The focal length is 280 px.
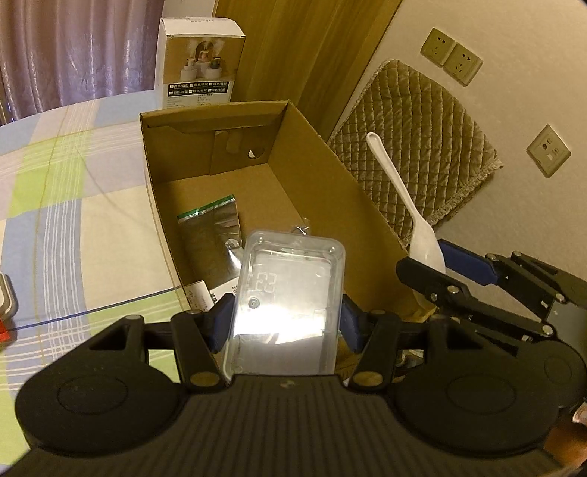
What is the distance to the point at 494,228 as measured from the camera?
561 millimetres

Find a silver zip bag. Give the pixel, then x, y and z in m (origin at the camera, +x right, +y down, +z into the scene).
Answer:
(214, 233), at (-0.090, -0.006, 0.308)

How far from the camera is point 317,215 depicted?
1.275 ft

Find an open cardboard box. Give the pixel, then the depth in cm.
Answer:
(311, 151), 36.0 cm

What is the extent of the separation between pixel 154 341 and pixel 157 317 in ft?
0.74

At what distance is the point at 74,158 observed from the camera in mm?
344

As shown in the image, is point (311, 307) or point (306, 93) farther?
point (306, 93)

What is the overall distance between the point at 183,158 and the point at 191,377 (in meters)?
0.36

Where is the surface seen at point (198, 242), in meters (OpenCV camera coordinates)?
(-0.111, 0.005, 0.315)

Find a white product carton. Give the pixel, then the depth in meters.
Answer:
[199,61], 0.365 meters

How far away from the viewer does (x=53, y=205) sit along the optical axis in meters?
0.29

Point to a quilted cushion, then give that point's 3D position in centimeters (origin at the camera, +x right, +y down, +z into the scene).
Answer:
(415, 143), at (30.8, -23.7, 62.5)

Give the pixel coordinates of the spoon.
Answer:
(400,192)

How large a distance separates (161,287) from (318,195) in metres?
0.23

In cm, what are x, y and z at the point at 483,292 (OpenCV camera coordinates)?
(51.3, 14.6, 61.5)

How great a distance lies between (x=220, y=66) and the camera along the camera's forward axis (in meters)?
0.39

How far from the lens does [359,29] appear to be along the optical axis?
1.944ft

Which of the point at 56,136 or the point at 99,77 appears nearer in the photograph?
the point at 56,136

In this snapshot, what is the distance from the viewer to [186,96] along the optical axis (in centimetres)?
41.1

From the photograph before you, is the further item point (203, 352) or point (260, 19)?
point (260, 19)

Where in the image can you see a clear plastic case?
(288, 293)

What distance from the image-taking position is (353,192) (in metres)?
0.32

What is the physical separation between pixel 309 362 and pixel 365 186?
2.336 feet
